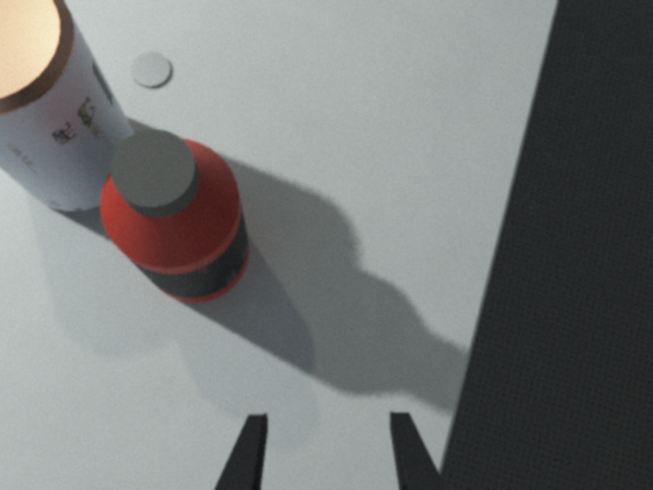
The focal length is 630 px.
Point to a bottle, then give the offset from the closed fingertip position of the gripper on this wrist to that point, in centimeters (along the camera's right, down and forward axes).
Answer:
(176, 215), offset (-5.8, -6.2, 5.6)

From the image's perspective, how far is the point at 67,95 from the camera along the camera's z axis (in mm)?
249

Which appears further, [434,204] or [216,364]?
[434,204]

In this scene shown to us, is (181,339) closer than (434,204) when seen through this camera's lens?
Yes

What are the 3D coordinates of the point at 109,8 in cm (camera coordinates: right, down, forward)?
(-13.1, -14.3, 37.9)

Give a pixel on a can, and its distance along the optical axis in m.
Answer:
(17, 91), 0.231 m

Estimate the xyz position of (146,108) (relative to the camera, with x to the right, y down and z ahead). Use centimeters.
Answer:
(-10.5, -7.9, 36.4)

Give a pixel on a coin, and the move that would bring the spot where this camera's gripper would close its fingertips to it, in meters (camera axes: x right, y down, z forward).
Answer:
[150, 70], offset (-0.104, -0.153, 0.185)

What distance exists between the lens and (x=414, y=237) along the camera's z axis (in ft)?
1.17

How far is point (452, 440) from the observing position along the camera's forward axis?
1.13 meters

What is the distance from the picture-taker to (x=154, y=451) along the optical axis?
317 millimetres

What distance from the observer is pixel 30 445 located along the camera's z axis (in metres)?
0.31

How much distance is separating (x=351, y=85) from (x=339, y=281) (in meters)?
0.12

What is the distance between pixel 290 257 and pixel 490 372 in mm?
908

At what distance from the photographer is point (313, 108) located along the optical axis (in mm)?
371

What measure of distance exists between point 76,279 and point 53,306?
1.8 cm

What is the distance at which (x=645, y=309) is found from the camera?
1216 millimetres

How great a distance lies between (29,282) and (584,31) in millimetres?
1348

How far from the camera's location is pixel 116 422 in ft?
1.05
